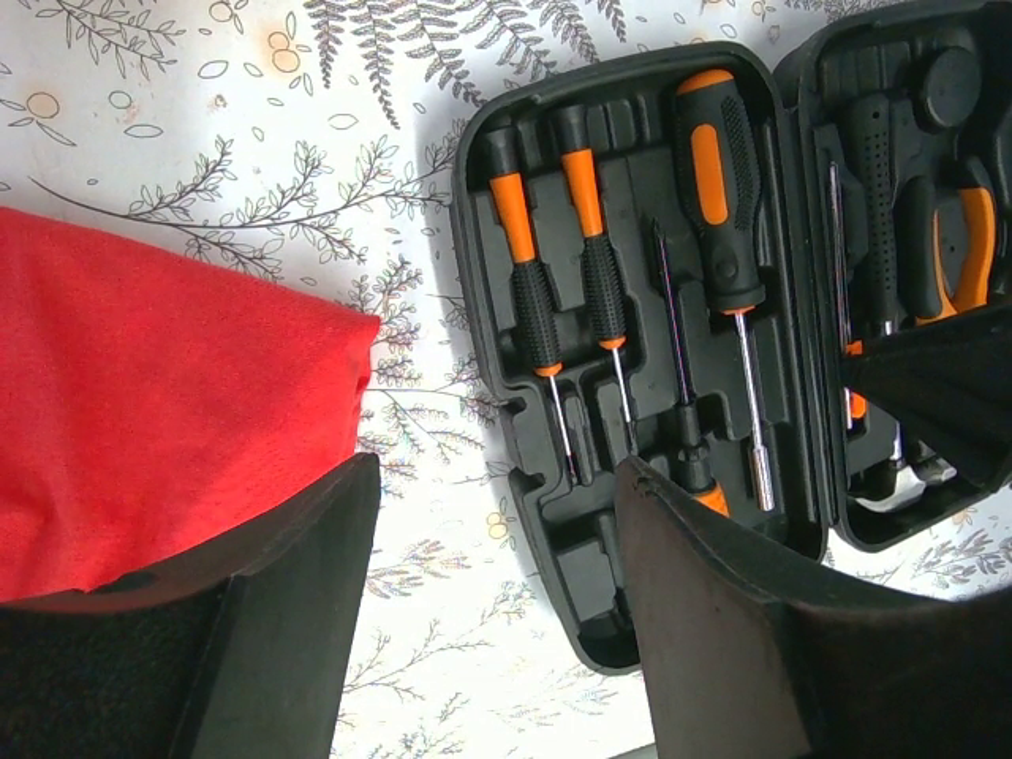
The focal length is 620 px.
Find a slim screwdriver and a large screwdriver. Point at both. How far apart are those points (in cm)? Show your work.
Slim screwdriver: pixel (603, 288), depth ~ 24.4 cm
Large screwdriver: pixel (718, 165), depth ~ 24.1 cm
Gap across the image ~ 6.6 cm
Depth gap = 24.4 - 24.1 = 0.3 cm
Distance = sqrt(gap across the image**2 + depth gap**2) = sqrt(6.6**2 + 0.3**2) = 6.6 cm
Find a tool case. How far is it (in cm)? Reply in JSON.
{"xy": [883, 51], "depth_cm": 28.3}
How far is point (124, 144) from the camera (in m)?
0.205
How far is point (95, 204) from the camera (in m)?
0.206
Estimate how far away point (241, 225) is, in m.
0.221
